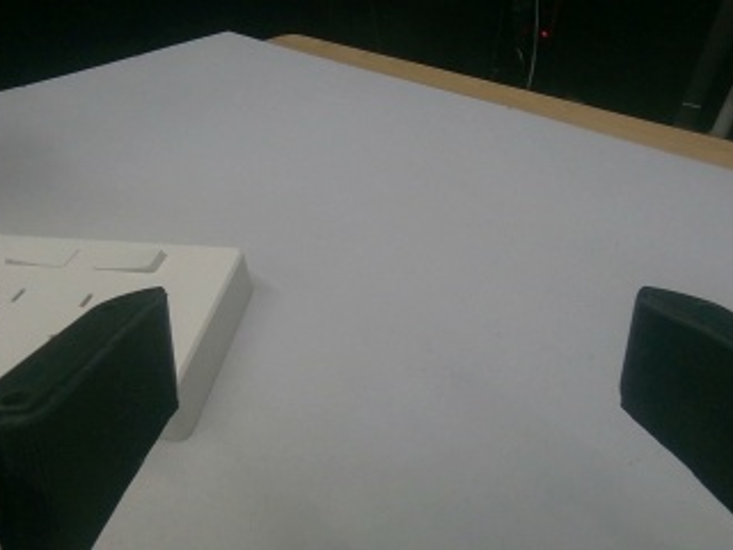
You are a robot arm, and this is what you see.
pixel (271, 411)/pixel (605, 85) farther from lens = Pixel (605, 85)
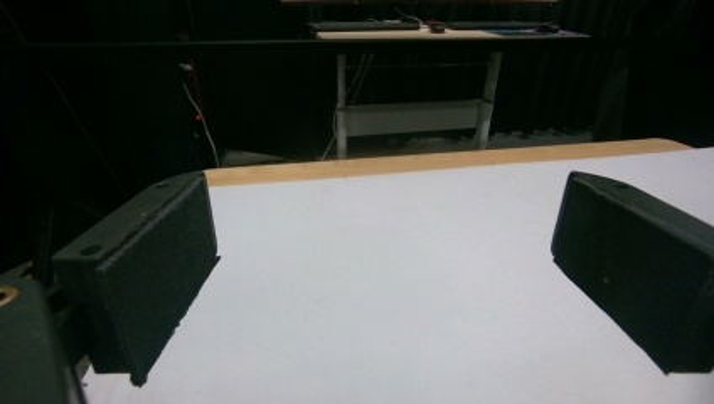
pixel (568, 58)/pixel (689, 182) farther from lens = Pixel (568, 58)
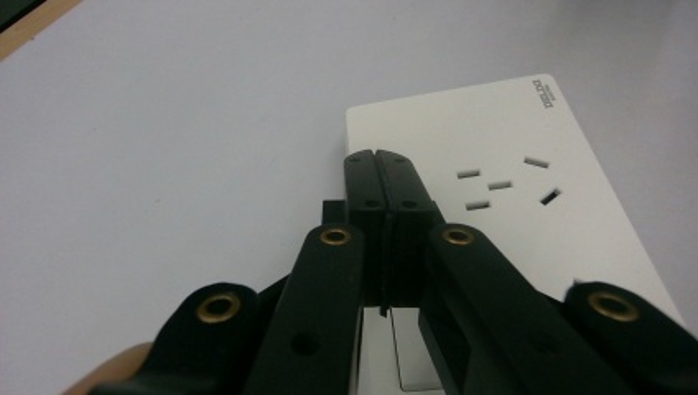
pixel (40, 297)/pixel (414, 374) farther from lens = Pixel (40, 297)
